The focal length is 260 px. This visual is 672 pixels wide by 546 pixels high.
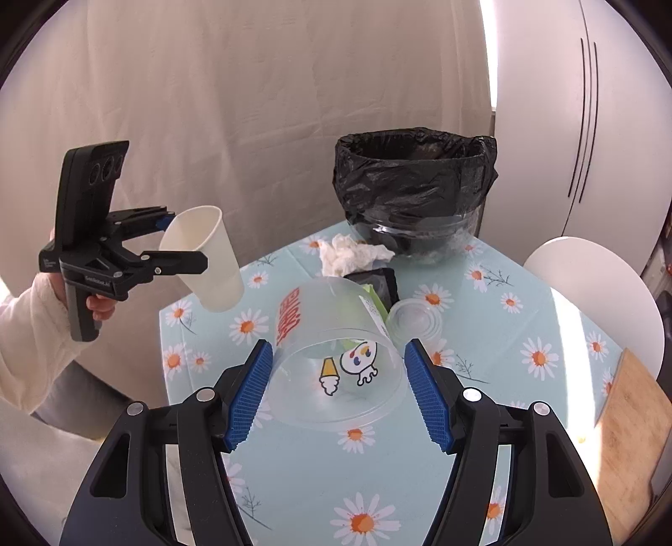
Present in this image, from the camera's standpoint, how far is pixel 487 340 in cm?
29.0

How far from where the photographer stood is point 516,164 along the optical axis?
0.958m

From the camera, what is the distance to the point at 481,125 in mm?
904

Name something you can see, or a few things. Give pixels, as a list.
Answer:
- clear plastic cup (336, 361)
- wooden board (630, 420)
- clear lid (414, 321)

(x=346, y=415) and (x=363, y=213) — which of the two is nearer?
(x=346, y=415)

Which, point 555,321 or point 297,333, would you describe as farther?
point 555,321

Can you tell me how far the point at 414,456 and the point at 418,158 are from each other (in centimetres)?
50.2

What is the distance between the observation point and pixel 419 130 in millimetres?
425

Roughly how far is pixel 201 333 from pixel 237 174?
392 millimetres

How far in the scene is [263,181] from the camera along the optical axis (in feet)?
1.981

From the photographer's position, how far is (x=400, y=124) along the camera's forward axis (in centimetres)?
70.9

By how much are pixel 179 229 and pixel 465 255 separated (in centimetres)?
43.1

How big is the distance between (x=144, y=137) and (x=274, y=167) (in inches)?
13.38

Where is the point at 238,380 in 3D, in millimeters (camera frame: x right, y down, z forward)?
(-35, 36, 84)

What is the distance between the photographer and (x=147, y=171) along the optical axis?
1.396 ft

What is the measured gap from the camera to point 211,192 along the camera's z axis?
21.47 inches

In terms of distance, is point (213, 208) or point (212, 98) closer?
point (213, 208)

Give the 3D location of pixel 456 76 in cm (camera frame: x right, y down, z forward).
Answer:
(46.4, -77.8, 67.7)
